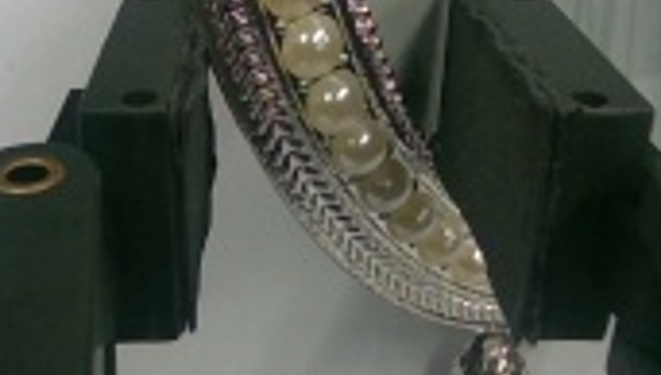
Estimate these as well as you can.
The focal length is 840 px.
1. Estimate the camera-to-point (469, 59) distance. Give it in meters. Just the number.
0.096
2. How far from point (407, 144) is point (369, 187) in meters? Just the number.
0.007
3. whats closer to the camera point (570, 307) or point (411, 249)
point (570, 307)
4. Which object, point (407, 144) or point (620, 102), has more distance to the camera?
point (407, 144)
